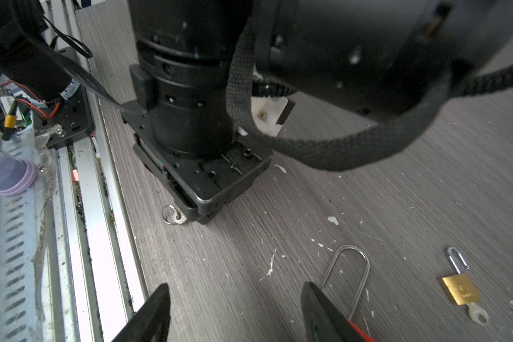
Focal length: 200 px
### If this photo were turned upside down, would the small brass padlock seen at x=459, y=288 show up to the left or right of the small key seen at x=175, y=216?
left

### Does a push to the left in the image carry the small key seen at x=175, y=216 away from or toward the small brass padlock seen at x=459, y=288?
away from

